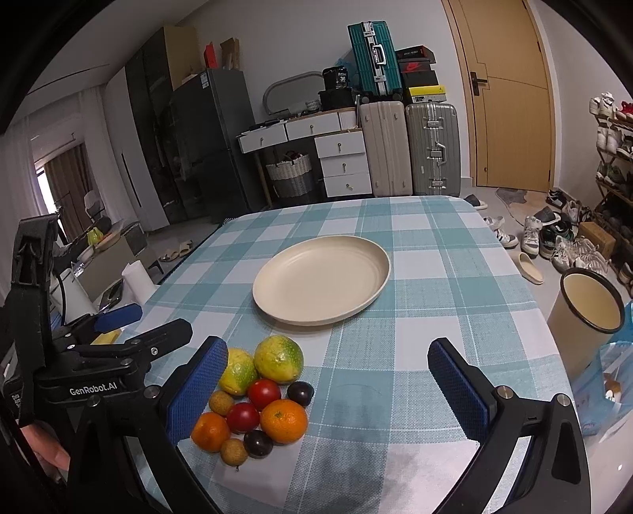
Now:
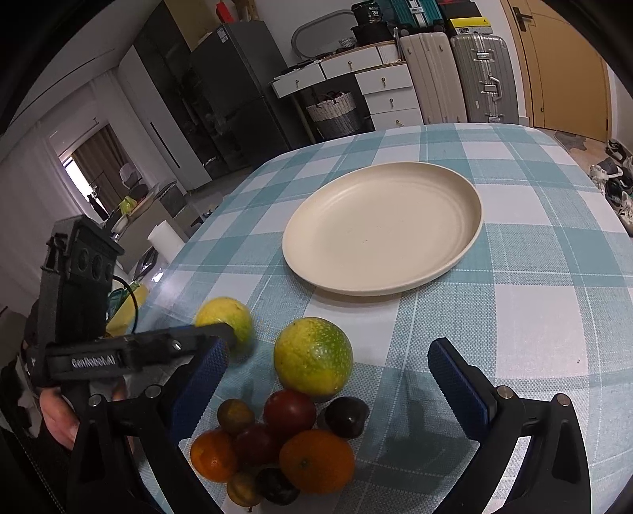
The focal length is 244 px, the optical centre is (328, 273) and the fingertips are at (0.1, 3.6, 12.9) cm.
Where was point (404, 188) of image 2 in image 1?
[340, 255]
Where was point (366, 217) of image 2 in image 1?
[313, 276]
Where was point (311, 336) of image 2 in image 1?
[281, 344]
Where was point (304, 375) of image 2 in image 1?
[277, 366]
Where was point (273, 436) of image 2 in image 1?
[254, 408]
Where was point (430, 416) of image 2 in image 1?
[353, 393]
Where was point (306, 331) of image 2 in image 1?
[278, 341]
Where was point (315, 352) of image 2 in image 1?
[283, 353]
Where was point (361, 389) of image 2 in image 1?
[308, 380]
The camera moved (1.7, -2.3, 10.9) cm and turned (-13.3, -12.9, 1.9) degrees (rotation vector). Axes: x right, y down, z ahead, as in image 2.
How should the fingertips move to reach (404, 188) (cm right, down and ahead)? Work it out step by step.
Match in image 1: (340, 255)
Lens distortion: small
With the camera's turn undone = (340, 255) rotated by (13.3, 12.9, -1.9) degrees = (397, 192)
Parallax in x = 397 - 404 = -7 px, too small to triangulate
Depth by eye ≈ 27.7 cm
Right of the camera ≈ 9.4 cm
Down from the camera ≈ -10.5 cm
From the fingertips = (right, down, depth) - fingertips = (9.4, -10.5, 27.7) - (0.1, 3.6, 12.9) = (9.3, -14.1, 14.8) cm
Would closing now pinch that exact spot? no
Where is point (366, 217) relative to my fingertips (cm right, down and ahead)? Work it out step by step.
Match in image 1: (313, 276)
Lens distortion: small
With the camera's turn undone = (313, 276) rotated by (13.3, 12.9, -1.9) degrees = (368, 218)
Parallax in x = 368 - 366 = 2 px, too small to triangulate
Depth by eye ≈ 26.8 cm
Right of the camera ≈ 4.4 cm
Down from the camera ≈ -6.3 cm
From the fingertips = (right, down, depth) - fingertips = (4.4, -6.3, 26.8) - (0.1, 3.6, 12.9) = (4.3, -9.9, 13.9) cm
Would closing now pinch that exact spot? no
